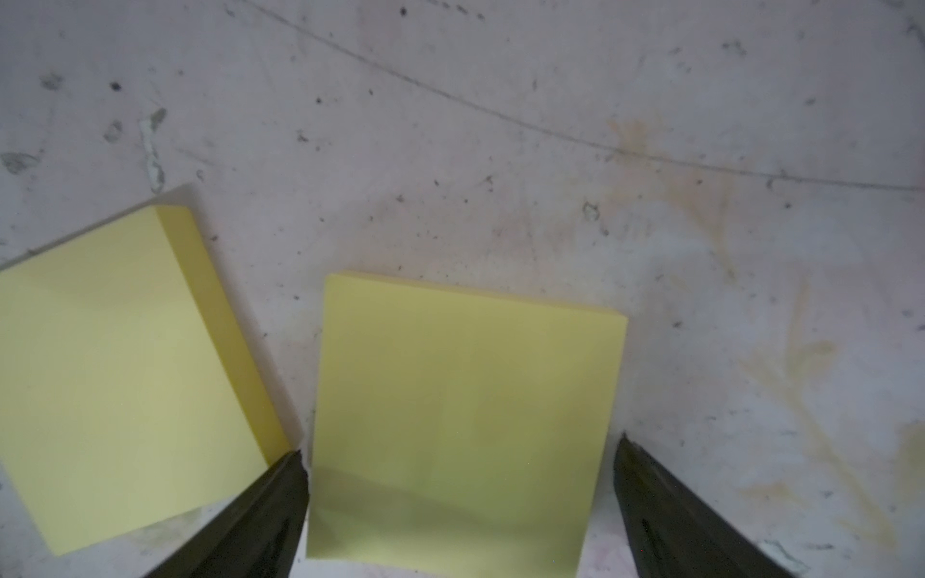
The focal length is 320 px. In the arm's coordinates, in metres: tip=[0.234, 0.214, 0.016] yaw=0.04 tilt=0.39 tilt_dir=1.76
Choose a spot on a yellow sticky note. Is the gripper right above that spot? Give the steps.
Yellow sticky note: at (467, 384)
Spot straight below the gripper: (459, 468)
Offset right in the image ≈ 0.002 m
Offset up in the image ≈ 0.026 m
Image right, in the arm's axes = (cos(yaw), sin(yaw)) = (cos(0.04), sin(0.04)) = (0.999, 0.040)
Image up, in the arm's axes = (-sin(yaw), cos(yaw)) = (-0.040, 0.999)
Move = offset right * image right + offset up * image up = 0.002 * (0.999, 0.040) + 0.026 * (-0.040, 0.999) = (0.001, 0.026) m
Goal = tip + move = (0.234, 0.214) + (0.001, 0.026) = (0.235, 0.240) m
Distance to move = sqrt(0.001^2 + 0.026^2) = 0.026 m
Lined up (within 0.02 m)? 0.026 >= 0.02, so no
